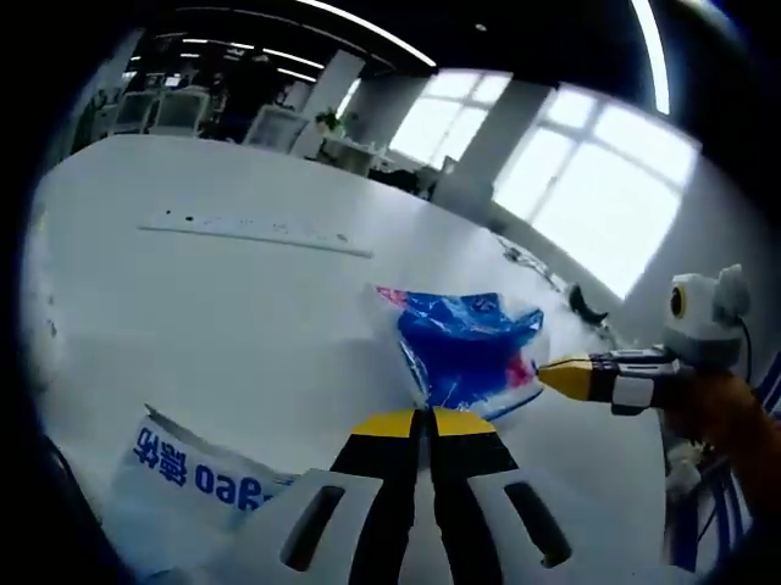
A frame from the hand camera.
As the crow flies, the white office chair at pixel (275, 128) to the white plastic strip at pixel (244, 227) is 1704 mm.
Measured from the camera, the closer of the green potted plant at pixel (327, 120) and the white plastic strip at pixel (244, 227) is the white plastic strip.
